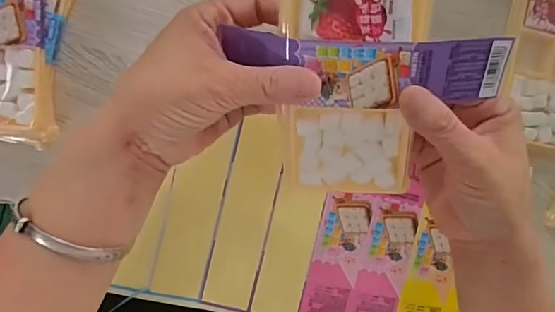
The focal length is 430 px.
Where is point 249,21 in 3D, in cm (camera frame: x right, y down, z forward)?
(-1.5, -7.7, 25.1)

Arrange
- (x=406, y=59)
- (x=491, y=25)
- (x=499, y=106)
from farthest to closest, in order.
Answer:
(x=491, y=25), (x=499, y=106), (x=406, y=59)

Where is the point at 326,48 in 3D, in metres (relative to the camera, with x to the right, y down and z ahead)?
(0.026, -0.055, 0.219)

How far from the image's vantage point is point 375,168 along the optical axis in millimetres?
255

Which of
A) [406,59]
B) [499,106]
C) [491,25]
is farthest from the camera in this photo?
[491,25]

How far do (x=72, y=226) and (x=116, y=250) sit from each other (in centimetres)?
2.8

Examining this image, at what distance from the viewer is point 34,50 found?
32.1cm

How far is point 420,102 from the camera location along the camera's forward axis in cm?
21.5

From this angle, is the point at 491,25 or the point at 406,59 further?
the point at 491,25

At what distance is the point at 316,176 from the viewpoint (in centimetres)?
26.3

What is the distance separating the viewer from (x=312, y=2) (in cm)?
21.3

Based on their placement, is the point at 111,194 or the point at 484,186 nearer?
the point at 484,186

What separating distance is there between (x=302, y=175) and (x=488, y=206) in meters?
0.107

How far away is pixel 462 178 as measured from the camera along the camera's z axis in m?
0.224

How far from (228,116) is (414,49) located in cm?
12.4

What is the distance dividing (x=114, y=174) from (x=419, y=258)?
24.5 centimetres

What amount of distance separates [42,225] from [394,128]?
0.196 m

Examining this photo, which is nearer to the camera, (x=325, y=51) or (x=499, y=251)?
(x=325, y=51)

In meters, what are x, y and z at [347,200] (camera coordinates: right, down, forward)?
(0.058, 0.036, 0.347)

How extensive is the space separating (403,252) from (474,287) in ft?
0.285

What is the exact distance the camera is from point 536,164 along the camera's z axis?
34.6cm

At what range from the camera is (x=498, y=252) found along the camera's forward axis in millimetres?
242

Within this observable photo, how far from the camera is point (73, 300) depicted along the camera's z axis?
10.19 inches
